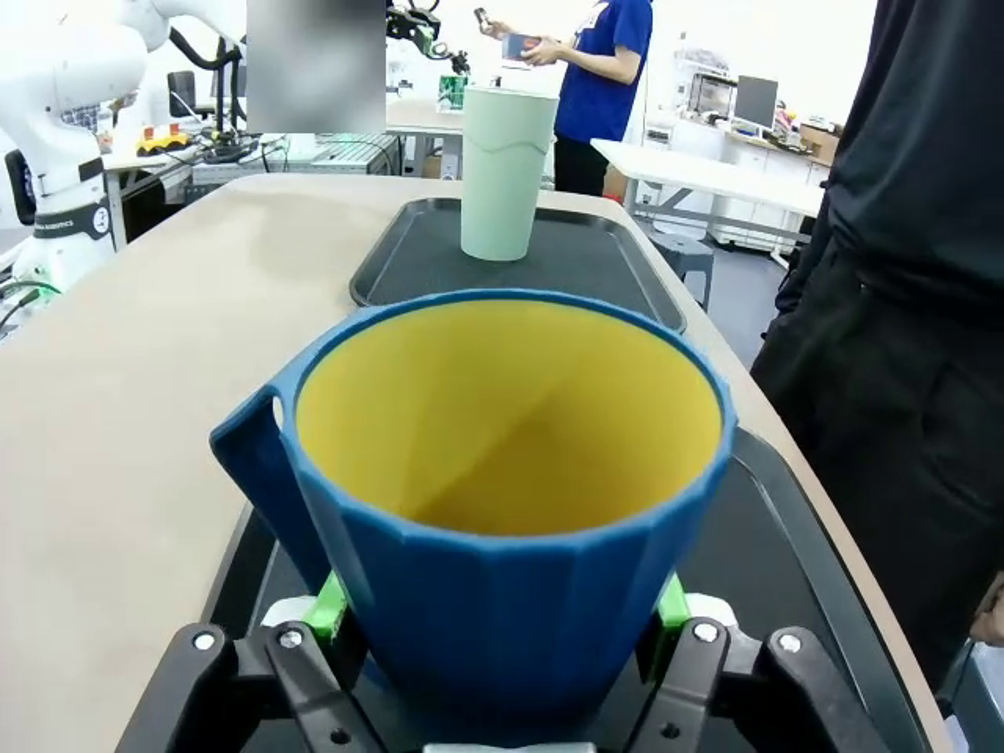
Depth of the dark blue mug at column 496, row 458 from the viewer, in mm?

Roughly 137 millimetres.

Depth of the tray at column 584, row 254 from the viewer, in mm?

Roughly 571 millimetres.

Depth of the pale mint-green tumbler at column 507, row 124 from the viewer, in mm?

Roughly 452 millimetres.

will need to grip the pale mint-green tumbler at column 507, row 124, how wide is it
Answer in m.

I'd say 0.071 metres.

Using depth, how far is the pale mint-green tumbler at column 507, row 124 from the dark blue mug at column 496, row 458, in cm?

Around 39.8 centimetres.

